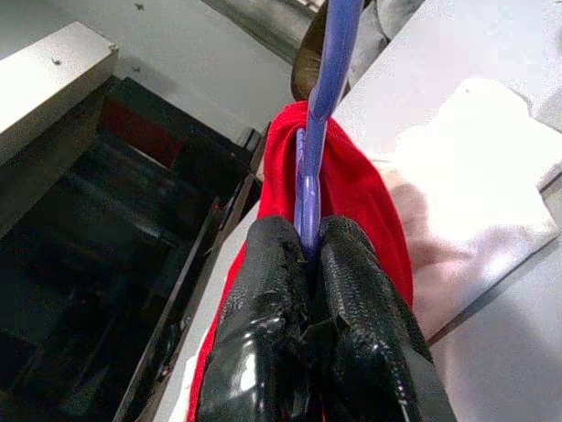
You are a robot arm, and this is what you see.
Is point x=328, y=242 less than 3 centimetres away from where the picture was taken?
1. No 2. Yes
1.
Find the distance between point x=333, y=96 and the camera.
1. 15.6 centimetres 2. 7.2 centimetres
2.
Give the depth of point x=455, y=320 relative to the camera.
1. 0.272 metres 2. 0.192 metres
2.
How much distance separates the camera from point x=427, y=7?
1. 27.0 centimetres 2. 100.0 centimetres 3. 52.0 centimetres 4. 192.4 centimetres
3.
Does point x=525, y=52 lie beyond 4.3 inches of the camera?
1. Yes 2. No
1.
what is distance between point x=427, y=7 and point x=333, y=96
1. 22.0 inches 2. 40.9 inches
1.
